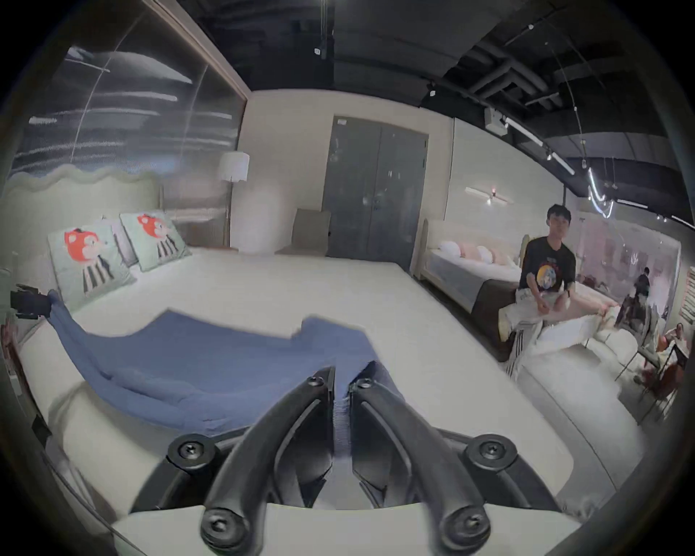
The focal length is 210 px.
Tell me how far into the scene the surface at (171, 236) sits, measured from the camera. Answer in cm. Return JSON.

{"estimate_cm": 95}

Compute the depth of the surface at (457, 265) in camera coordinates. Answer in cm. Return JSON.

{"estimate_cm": 207}

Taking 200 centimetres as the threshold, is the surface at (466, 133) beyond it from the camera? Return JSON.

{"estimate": true}

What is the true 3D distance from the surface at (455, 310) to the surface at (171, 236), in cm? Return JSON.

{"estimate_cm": 254}

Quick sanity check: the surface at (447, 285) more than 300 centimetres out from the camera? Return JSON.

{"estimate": false}

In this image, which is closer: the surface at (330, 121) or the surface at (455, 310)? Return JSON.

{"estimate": "surface at (455, 310)"}

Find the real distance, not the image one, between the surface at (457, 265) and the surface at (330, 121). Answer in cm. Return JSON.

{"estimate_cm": 256}

